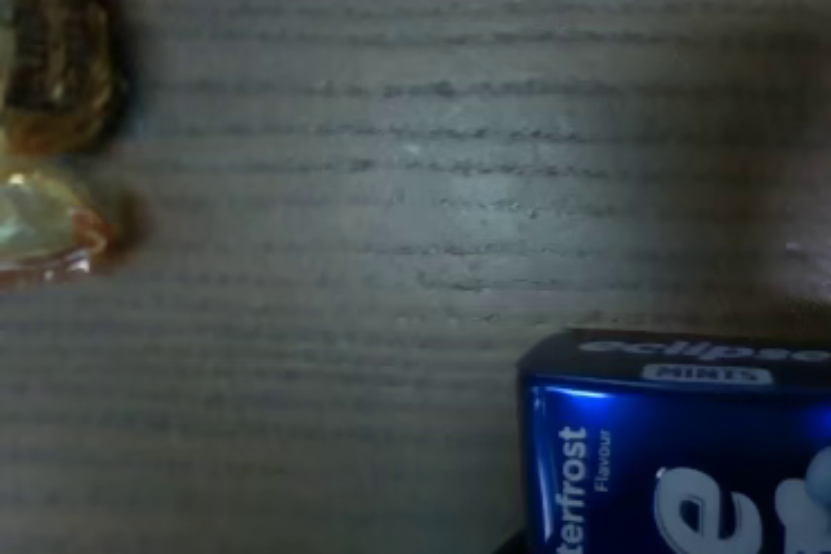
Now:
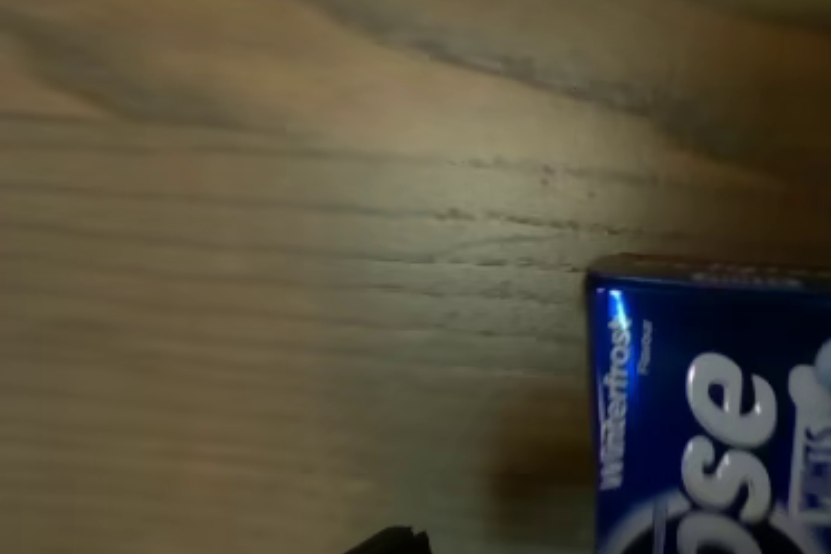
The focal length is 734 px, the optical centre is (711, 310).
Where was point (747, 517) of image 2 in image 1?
moved
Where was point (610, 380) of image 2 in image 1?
moved
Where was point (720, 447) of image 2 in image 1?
moved
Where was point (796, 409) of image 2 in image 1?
moved
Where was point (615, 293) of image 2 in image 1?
moved
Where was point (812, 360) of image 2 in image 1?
moved
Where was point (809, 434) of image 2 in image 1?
moved
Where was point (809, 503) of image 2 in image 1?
moved
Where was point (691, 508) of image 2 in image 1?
moved
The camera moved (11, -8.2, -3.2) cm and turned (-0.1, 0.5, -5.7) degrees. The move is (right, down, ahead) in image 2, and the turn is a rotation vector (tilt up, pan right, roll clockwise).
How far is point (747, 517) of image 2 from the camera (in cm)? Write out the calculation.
Same point in image 1: it moved, so can't triangulate
Depth by eye ≈ 9.2 cm
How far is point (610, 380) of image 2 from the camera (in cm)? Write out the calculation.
Same point in image 1: it moved, so can't triangulate
Depth by eye ≈ 9.1 cm
